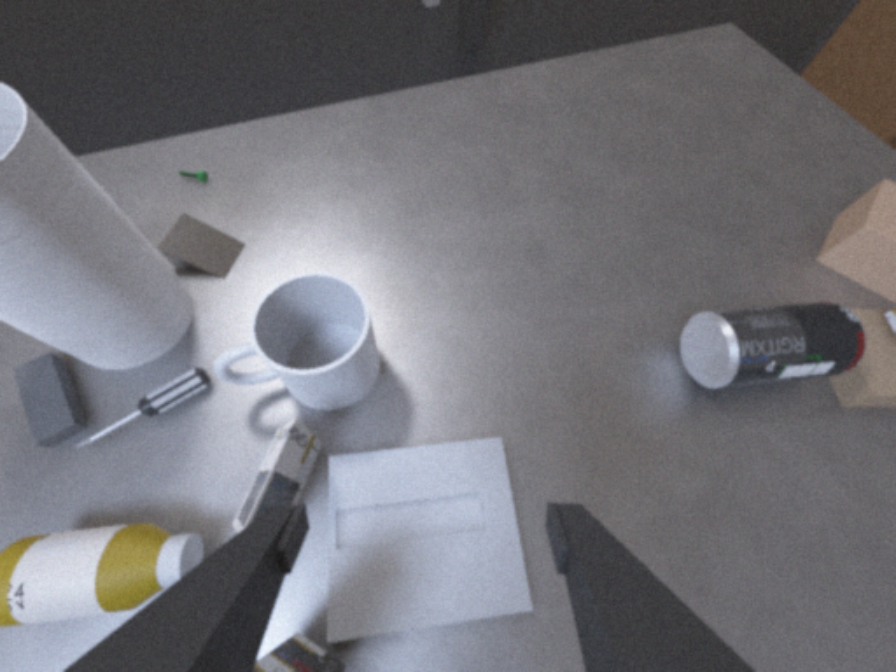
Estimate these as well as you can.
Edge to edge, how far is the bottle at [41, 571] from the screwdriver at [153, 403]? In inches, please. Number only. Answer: 2.4
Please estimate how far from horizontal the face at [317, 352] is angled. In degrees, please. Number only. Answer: 0
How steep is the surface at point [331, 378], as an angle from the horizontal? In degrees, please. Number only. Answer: 90
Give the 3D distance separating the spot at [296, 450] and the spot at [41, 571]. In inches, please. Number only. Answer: 6.0
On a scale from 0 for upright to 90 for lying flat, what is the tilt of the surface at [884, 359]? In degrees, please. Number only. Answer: 90
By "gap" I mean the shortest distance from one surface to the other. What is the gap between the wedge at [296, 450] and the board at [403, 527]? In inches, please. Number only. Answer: 0.5
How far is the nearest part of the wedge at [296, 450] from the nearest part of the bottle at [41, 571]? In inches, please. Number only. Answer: 0.8
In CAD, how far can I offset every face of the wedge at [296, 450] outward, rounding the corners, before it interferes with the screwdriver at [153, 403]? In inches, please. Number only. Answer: 2.8
